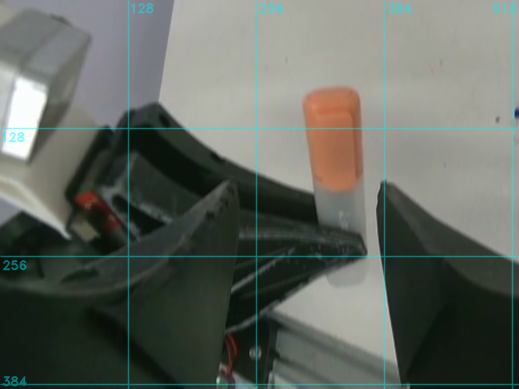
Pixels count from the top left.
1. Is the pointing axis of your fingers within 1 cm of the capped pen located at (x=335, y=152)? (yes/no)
No
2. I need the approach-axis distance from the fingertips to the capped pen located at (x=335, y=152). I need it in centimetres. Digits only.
3.4
